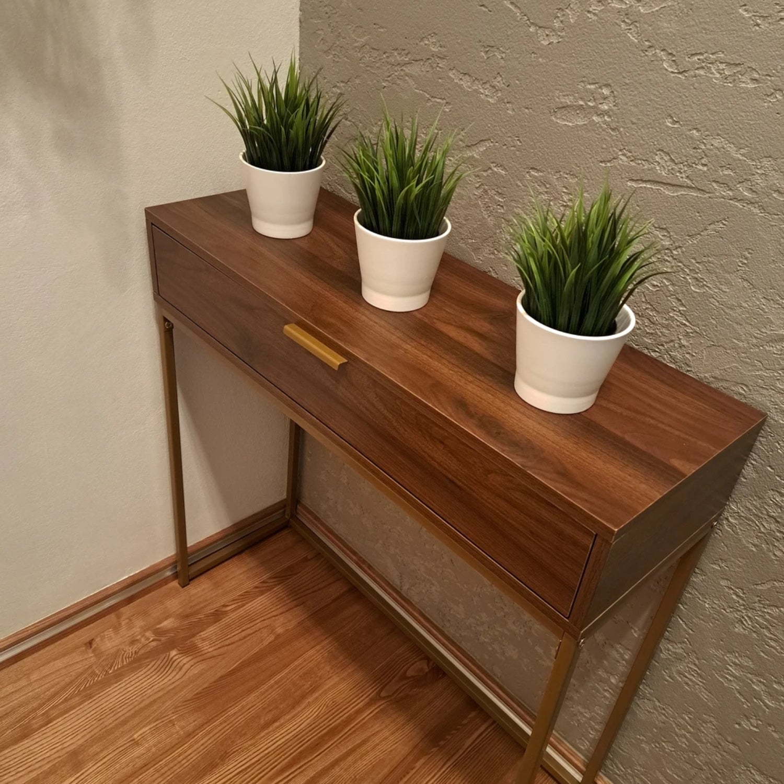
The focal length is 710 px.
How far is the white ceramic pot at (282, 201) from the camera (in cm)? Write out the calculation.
Edges: (240, 154), (309, 233)
True size ≈ 15.4 cm
Size in the image = √((309 − 240)² + (233 − 154)²) = 105 px
Depth = focal length × true size / size in the image = 710 × 15.4 / 105 = 104.1 cm
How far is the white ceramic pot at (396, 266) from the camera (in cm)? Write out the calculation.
Edges: (358, 209), (420, 308)
True size ≈ 14.7 cm
Size in the image = √((420 − 358)² + (308 − 209)²) = 117 px
Depth = focal length × true size / size in the image = 710 × 14.7 / 117 = 89.2 cm
